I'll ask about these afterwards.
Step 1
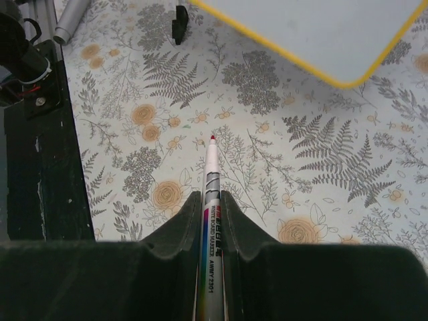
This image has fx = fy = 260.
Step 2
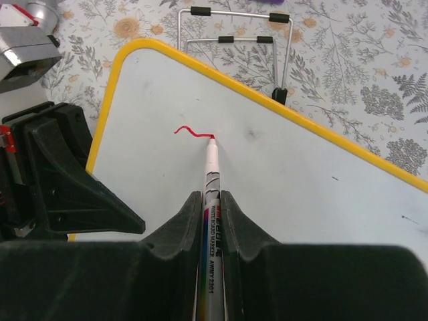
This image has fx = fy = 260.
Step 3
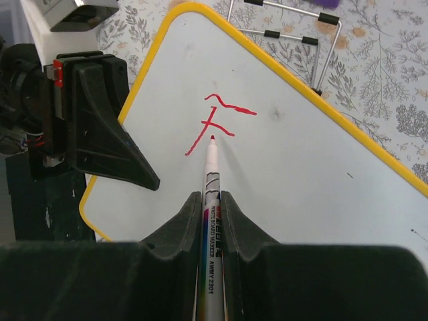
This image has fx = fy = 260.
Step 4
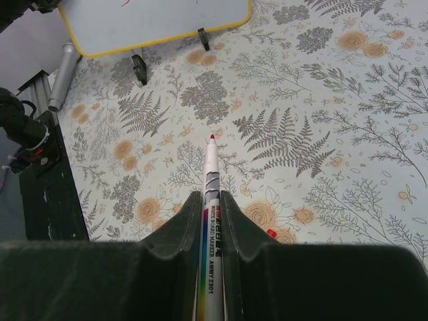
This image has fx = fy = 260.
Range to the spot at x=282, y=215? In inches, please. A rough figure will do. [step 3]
about 9 inches
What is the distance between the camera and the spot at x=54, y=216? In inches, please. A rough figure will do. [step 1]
about 14 inches
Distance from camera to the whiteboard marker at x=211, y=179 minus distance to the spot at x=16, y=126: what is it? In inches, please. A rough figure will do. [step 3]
about -9 inches
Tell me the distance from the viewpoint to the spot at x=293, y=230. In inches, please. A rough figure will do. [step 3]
about 9 inches
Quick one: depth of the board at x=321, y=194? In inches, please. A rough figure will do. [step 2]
about 8 inches
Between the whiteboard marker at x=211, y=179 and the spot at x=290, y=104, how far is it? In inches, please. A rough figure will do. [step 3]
about 3 inches
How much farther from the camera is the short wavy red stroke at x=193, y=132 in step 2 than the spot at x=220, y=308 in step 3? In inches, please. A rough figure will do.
4 inches
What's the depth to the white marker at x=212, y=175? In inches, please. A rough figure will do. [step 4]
about 6 inches
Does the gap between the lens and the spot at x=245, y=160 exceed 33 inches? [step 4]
no
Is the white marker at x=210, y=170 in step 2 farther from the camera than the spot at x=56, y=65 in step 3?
no
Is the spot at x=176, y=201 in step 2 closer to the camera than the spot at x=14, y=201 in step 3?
yes
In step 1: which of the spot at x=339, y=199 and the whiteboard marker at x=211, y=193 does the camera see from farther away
the spot at x=339, y=199
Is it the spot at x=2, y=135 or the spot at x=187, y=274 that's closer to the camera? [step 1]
the spot at x=187, y=274
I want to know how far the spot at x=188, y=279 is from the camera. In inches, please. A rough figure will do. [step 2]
about 3 inches
